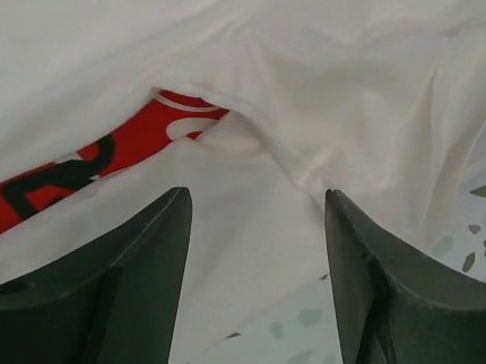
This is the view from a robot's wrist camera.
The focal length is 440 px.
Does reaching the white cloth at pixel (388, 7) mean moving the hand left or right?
right
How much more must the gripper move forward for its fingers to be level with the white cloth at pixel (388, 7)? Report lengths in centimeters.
12.7 cm
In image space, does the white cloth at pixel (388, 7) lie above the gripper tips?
yes
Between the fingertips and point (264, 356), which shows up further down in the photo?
point (264, 356)
